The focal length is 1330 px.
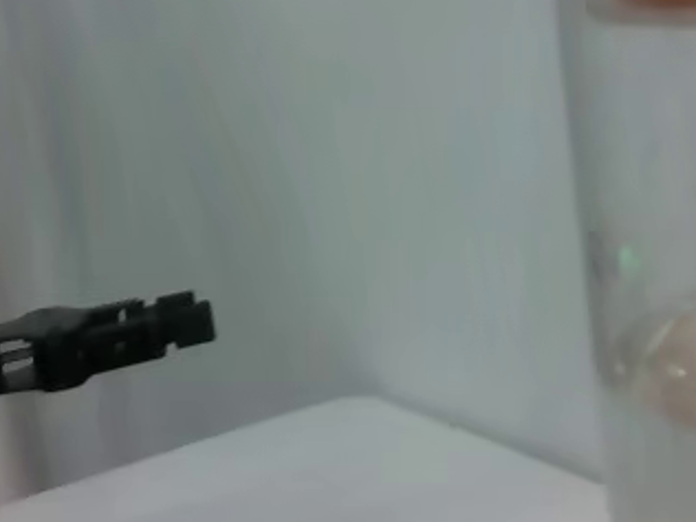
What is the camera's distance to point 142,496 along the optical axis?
82.5 centimetres

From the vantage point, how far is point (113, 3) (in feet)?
3.733

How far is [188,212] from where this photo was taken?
1.106 metres

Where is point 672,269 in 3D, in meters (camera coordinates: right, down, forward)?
(0.069, 0.002, 0.285)

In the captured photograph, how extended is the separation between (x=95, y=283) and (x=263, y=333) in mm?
322

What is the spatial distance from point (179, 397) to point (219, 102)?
12.17 inches

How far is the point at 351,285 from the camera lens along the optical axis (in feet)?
3.031

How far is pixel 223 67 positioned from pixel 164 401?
0.365 m

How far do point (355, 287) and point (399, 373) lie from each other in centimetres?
6.7

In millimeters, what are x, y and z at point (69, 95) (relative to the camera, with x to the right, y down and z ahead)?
(-265, -157, 1261)

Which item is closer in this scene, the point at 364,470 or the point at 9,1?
the point at 364,470

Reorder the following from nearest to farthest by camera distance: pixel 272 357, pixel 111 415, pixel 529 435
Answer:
pixel 529 435
pixel 272 357
pixel 111 415

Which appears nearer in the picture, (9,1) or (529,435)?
(529,435)

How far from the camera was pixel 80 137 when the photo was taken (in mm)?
1261

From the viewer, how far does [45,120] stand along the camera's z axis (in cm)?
132.6

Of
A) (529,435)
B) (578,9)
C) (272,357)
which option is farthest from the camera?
(272,357)

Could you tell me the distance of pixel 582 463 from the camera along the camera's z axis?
76.7 centimetres

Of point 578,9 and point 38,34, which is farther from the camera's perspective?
point 38,34

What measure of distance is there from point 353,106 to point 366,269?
11.2 centimetres

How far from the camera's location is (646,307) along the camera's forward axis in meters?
0.290

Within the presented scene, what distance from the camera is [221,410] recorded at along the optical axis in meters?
1.135

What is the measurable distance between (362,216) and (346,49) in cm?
11.3

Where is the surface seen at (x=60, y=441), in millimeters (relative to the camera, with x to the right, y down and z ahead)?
(-319, 200, 1489)
